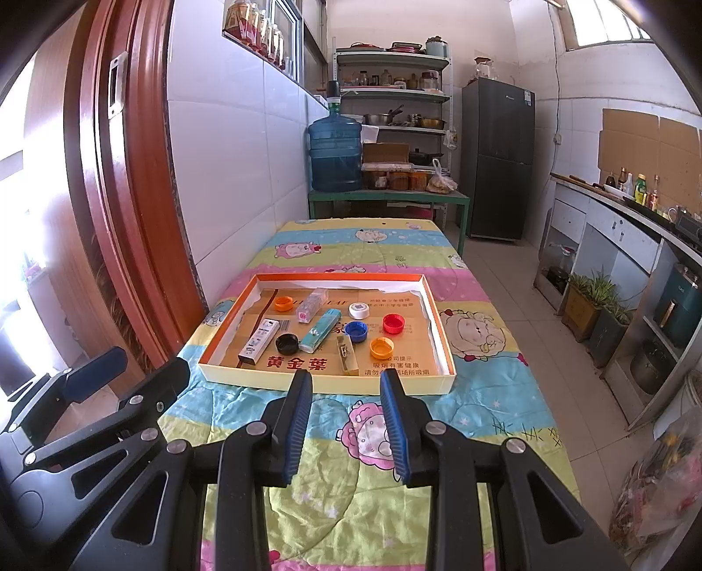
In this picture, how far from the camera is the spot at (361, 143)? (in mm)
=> 1186
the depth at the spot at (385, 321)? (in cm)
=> 38.1
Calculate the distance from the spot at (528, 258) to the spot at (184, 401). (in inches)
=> 94.5
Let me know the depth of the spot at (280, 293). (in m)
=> 0.471
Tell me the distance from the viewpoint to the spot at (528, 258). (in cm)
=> 187.7
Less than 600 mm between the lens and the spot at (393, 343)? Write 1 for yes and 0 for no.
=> 1
